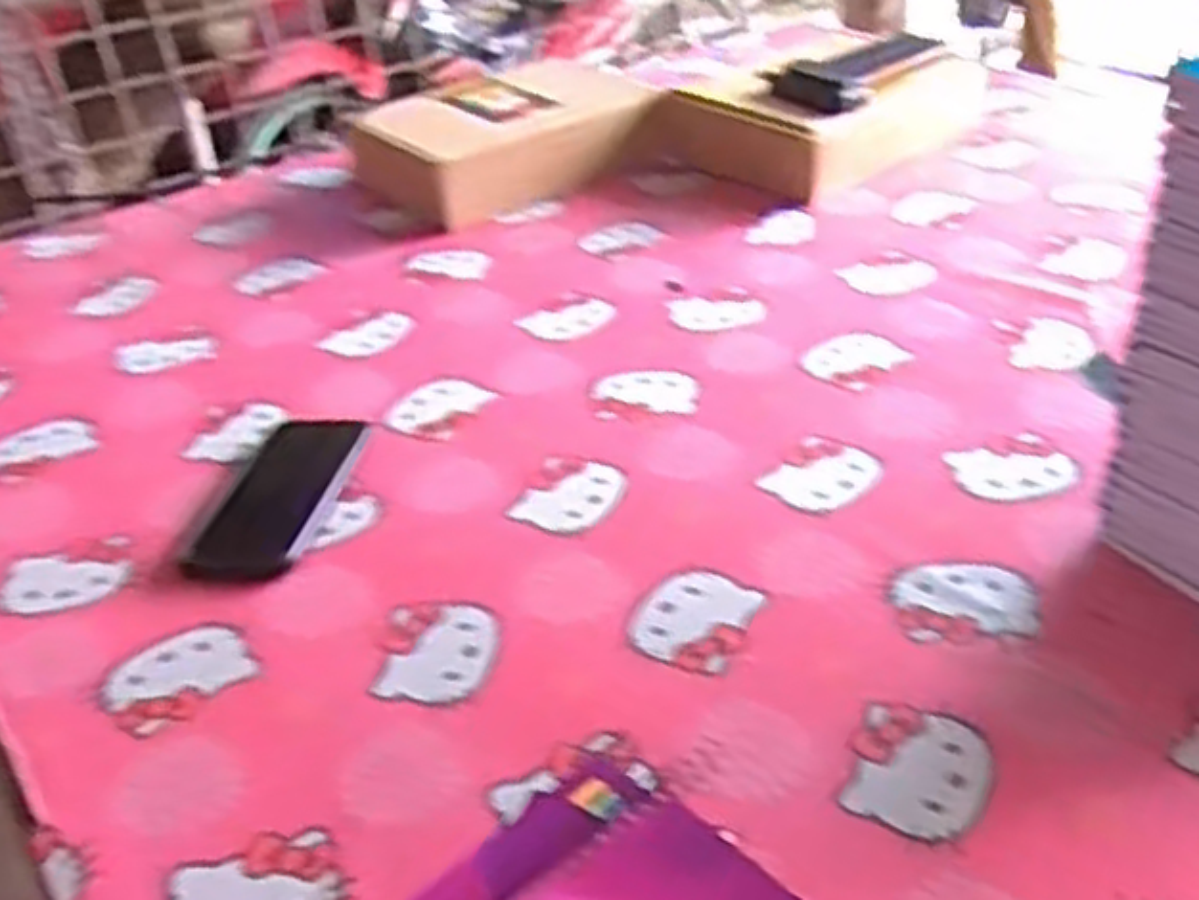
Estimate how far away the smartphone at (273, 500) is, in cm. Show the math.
Edge pixels: (340, 419), (214, 582)
Actual size parallel to the image plane: about 13.7 cm
Apparent size = sqrt((340 - 214)^2 + (582 - 419)^2) = 206 px
Focal length: about 1270 px
Depth = focal length * actual size / apparent size = 1270 * 13.7 / 206 = 84.5 cm
